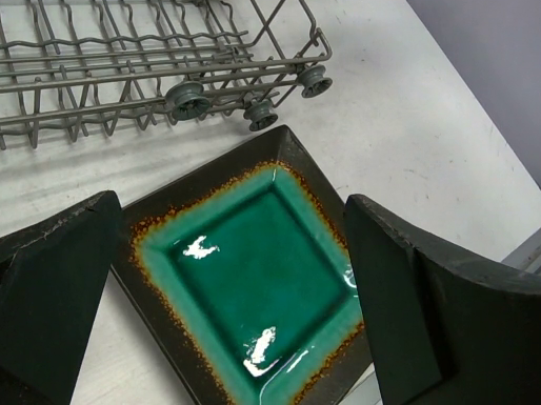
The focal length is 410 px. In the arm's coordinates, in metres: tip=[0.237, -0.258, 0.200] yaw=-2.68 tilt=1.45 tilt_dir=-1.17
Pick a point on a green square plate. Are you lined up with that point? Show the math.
Green square plate: at (235, 272)
Spot straight below the gripper: (126, 300)
Gap right in the picture ≈ 0.082 m
Gap up in the picture ≈ 0.030 m
Picture right, in the arm's axes = (cos(yaw), sin(yaw)) = (cos(-2.68), sin(-2.68)) = (-0.895, -0.445)
Picture up, in the arm's axes = (-sin(yaw), cos(yaw)) = (0.445, -0.895)
Move = gap right * picture right + gap up * picture up = 0.082 * (-0.895, -0.445) + 0.030 * (0.445, -0.895) = (-0.060, -0.063) m
Target = tip + move = (0.237, -0.258) + (-0.060, -0.063) = (0.177, -0.321) m
Length of the move = sqrt((-0.060)^2 + (-0.063)^2) = 0.087 m
Lined up (within 0.02 m)? 0.087 >= 0.02, so no
